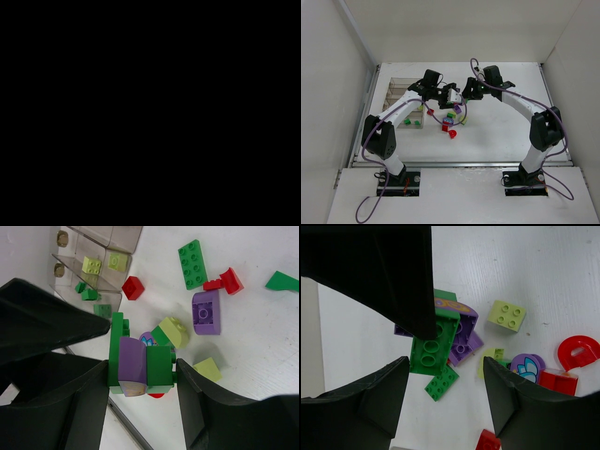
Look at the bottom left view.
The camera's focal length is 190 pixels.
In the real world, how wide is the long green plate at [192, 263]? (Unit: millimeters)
Approximately 33 mm
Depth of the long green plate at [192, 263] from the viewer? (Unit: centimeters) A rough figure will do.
Approximately 26 cm
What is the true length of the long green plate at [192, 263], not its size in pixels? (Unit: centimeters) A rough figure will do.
Approximately 6 cm
